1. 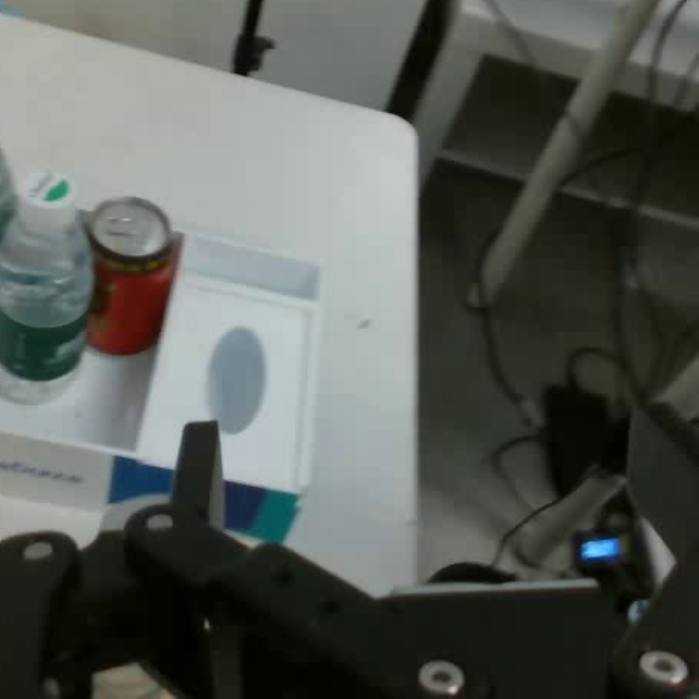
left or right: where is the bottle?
left

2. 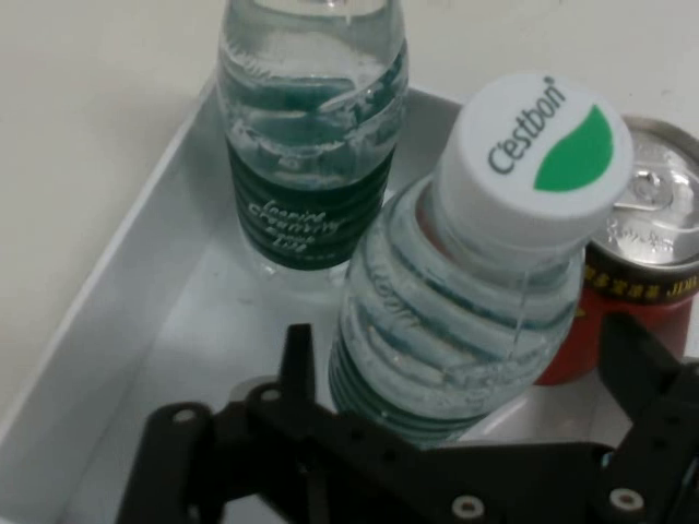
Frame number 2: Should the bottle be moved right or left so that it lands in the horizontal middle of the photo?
left

